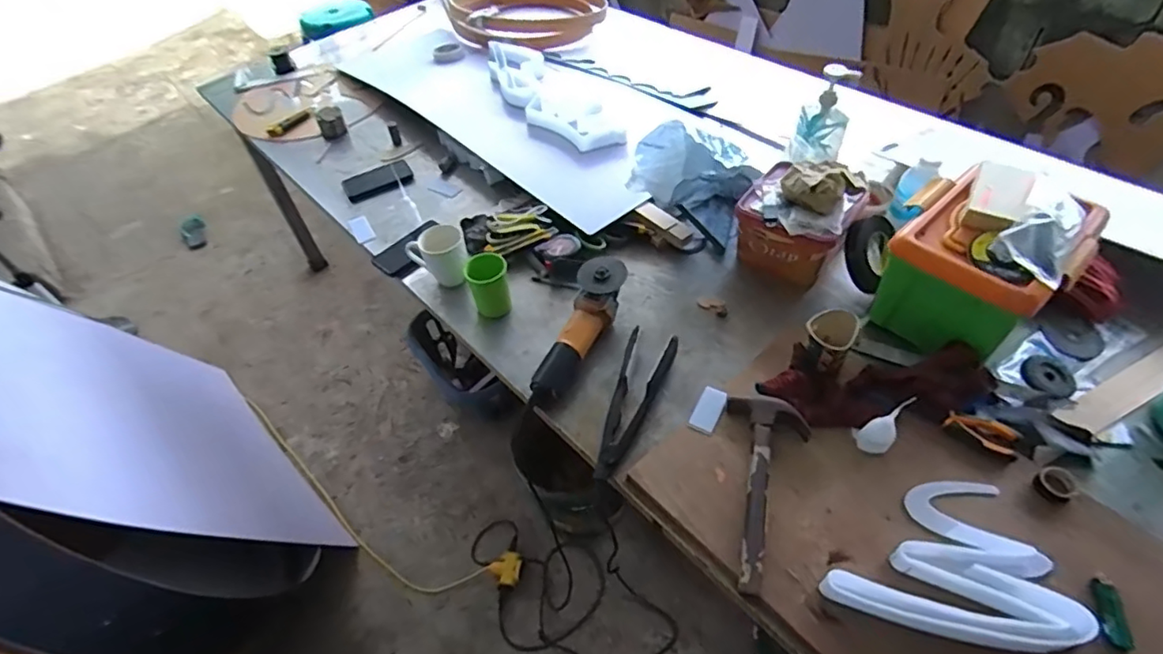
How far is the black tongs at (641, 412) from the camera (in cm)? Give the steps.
Edges: (678, 340), (599, 481)
Real size: about 25.7 cm
Apparent size = sqrt((678 - 599)^2 + (481 - 340)^2) = 162 px
Focal length: about 580 px
Depth = focal length * real size / apparent size = 580 * 25.7 / 162 = 92.0 cm
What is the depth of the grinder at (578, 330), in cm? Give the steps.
Edges: (609, 256), (543, 406)
Real size: about 28.4 cm
Apparent size = sqrt((609 - 543)^2 + (406 - 256)^2) = 164 px
Depth = focal length * real size / apparent size = 580 * 28.4 / 164 = 100.4 cm
